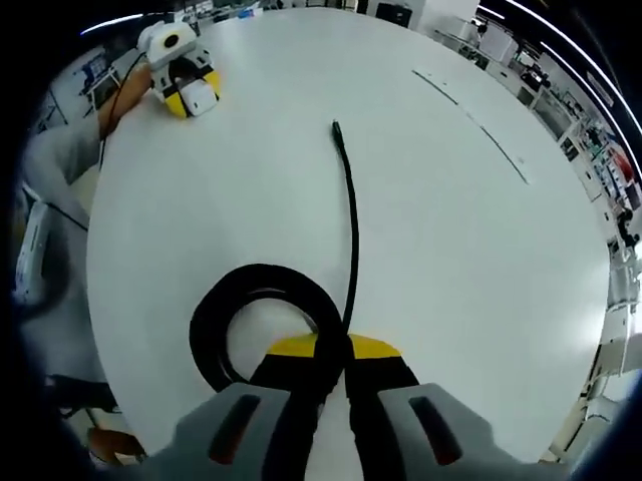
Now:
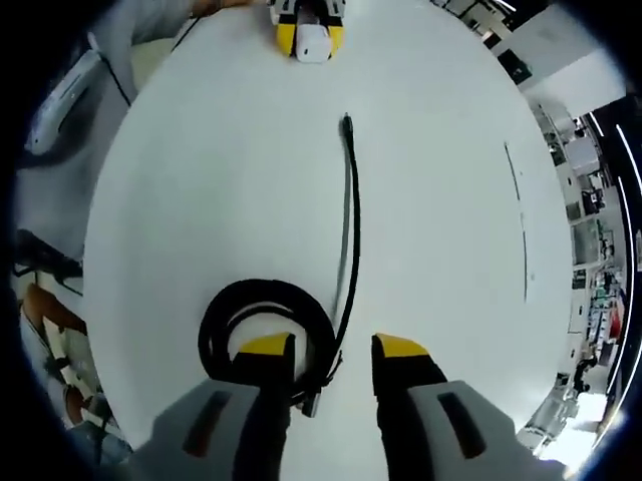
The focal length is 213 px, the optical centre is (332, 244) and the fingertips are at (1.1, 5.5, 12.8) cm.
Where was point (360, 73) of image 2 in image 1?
[253, 94]
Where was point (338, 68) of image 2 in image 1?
[232, 101]
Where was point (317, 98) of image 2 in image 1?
[225, 133]
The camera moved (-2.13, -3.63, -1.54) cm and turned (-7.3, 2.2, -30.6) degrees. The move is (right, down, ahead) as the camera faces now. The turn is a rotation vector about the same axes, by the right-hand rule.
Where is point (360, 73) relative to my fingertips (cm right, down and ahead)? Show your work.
In image 1: (253, 94)
Lens distortion: too large to triangulate
Estimated depth ~ 19.1 cm
Right of the camera ~ 3.3 cm
Down from the camera ~ -20.5 cm
Offset = (right, down, depth) - fingertips = (3.3, -20.5, 19.1) - (1.1, 5.5, 12.8) = (2.2, -26.0, 6.3) cm
Would closing now pinch that exact spot? no
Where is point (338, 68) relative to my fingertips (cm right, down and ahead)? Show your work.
In image 1: (232, 101)
Lens distortion: too large to triangulate
Estimated depth ~ 18.3 cm
Right of the camera ~ 0.6 cm
Down from the camera ~ -20.5 cm
Offset = (right, down, depth) - fingertips = (0.6, -20.5, 18.3) - (1.1, 5.5, 12.8) = (-0.5, -26.0, 5.5) cm
Would closing now pinch that exact spot? no
